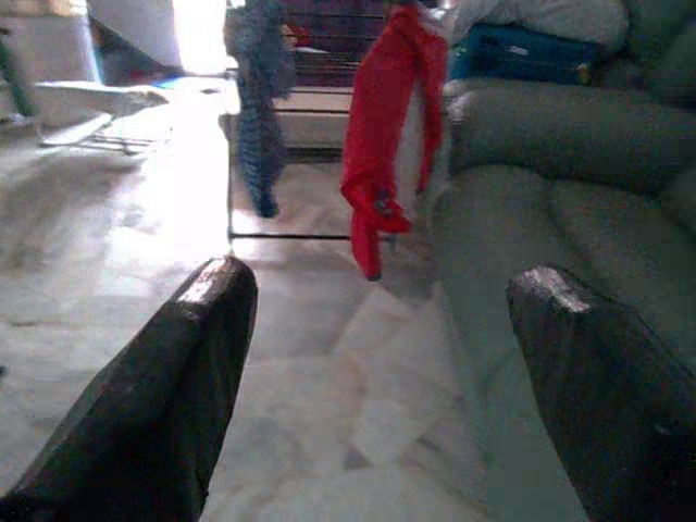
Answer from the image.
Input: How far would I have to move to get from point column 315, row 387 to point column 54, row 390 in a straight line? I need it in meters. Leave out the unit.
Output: 0.582
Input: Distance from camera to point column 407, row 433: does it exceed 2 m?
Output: No.
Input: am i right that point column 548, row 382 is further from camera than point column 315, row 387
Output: No.
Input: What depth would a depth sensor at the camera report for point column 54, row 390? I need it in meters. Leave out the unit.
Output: 0.981
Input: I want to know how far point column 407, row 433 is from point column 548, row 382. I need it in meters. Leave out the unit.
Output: 0.924
